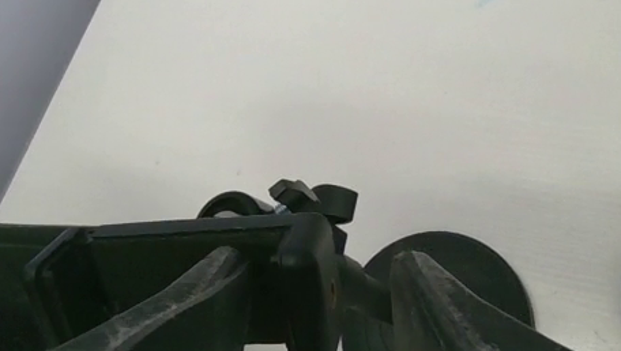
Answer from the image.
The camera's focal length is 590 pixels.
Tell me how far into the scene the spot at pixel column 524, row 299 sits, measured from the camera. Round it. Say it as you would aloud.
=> twelve inches
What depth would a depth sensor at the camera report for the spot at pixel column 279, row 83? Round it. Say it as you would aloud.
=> nineteen inches
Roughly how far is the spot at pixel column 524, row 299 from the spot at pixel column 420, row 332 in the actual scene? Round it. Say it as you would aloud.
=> ten inches
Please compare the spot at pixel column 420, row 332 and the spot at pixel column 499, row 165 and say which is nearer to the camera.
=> the spot at pixel column 420, row 332
